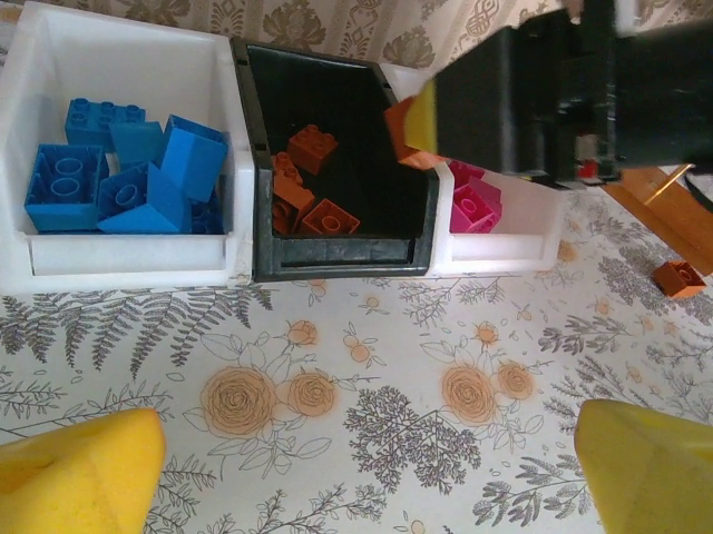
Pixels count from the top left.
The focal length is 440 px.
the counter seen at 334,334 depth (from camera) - 11 inches.
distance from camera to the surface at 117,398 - 9 inches.
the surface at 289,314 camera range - 11 inches.
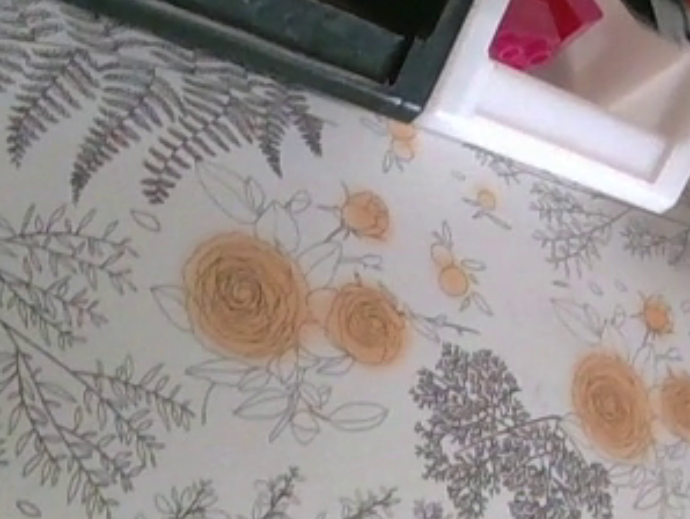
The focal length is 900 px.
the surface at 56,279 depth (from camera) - 9 inches.
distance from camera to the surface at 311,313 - 11 inches.
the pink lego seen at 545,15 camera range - 14 inches.
